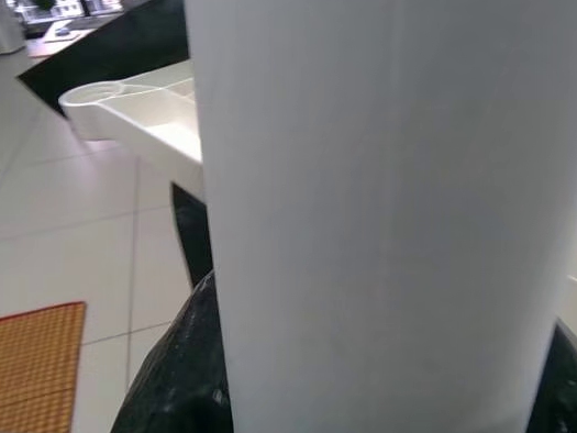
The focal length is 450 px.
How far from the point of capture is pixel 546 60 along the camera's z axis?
0.044 m

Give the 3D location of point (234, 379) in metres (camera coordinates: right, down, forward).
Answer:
(-0.007, 0.022, 0.061)

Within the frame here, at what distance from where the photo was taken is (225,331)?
0.062 m

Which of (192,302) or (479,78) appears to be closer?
(479,78)

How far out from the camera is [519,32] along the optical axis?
4.2cm

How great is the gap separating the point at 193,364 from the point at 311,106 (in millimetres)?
38

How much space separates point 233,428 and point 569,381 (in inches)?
1.85

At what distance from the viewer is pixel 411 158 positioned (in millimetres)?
47

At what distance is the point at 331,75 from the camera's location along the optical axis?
0.046 metres

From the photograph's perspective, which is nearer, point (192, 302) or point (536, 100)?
point (536, 100)

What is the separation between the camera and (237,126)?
55mm

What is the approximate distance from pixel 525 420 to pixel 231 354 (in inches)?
1.67

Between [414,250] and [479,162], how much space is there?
0.040ft

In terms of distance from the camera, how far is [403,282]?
0.172 ft

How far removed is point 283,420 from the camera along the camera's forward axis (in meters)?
0.058

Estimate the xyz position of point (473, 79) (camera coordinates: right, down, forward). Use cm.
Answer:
(1.9, -1.4, 4.4)

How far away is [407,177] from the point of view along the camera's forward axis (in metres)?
0.048

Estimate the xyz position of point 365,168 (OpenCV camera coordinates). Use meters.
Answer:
(0.008, -0.005, 0.048)
